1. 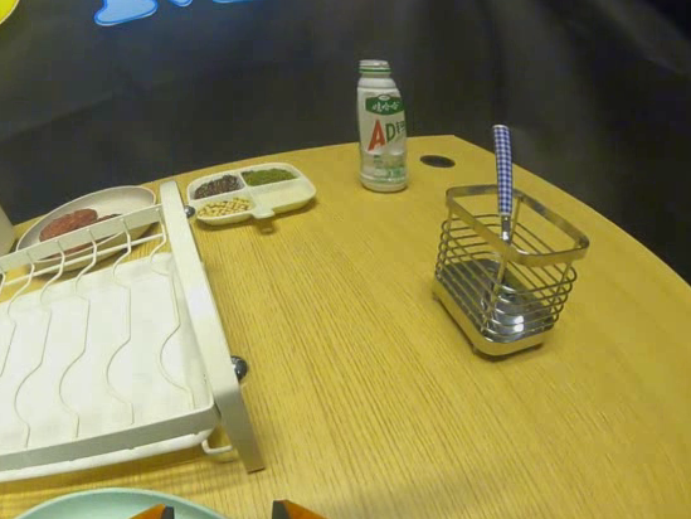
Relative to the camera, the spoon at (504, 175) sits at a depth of 28.4cm.
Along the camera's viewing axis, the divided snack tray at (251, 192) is 49.4cm out.
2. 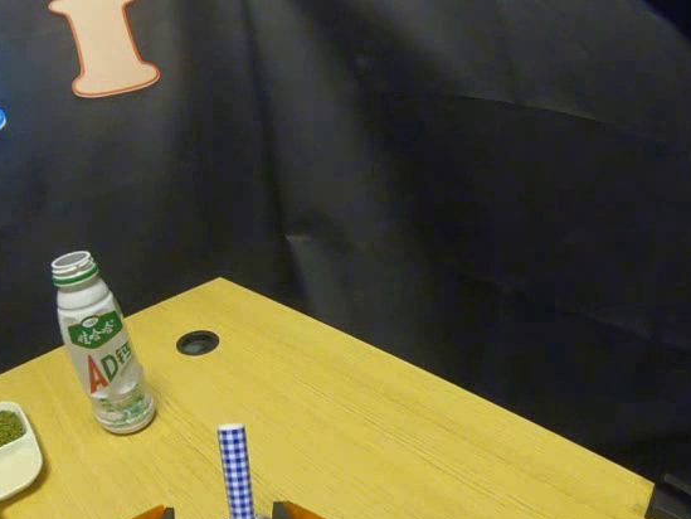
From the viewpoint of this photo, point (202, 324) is 51.1cm away.
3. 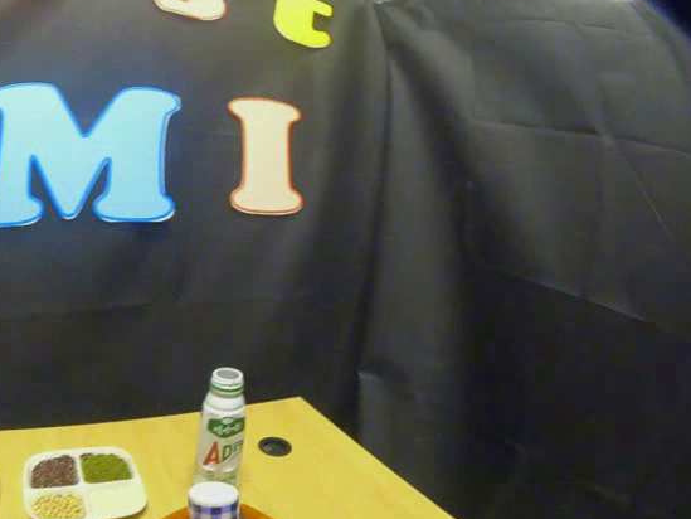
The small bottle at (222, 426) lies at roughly 38.0cm from the camera.
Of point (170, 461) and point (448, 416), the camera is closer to point (170, 461).
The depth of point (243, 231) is 82.1cm.
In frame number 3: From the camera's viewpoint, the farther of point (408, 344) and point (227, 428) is point (408, 344).
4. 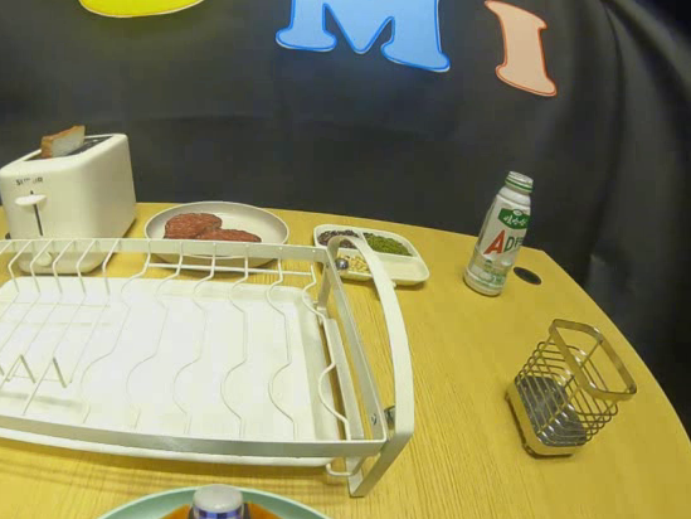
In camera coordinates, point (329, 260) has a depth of 38.8cm.
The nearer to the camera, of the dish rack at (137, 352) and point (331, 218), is the dish rack at (137, 352).
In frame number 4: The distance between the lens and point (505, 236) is 52.4cm.
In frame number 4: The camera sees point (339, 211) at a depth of 84.5cm.
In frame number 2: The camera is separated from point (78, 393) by 35.3cm.
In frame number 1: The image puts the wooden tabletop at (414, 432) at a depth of 21.5cm.
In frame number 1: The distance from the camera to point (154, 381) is 25.1cm.
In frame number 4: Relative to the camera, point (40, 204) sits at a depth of 35.2cm.
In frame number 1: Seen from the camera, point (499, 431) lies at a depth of 21.2cm.
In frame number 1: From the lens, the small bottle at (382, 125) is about 46.4cm away.
